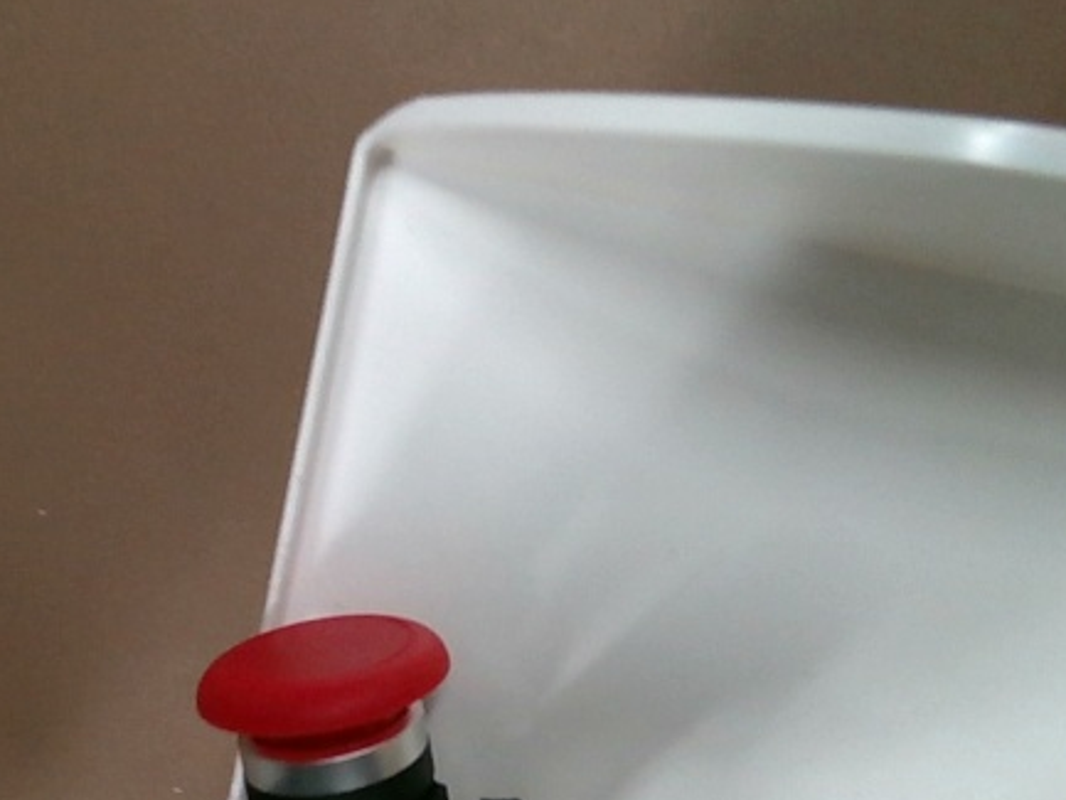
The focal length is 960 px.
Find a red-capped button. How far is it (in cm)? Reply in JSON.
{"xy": [321, 688], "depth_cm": 13.7}
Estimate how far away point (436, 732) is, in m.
0.17
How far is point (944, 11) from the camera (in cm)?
27.8
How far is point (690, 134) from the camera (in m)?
0.14
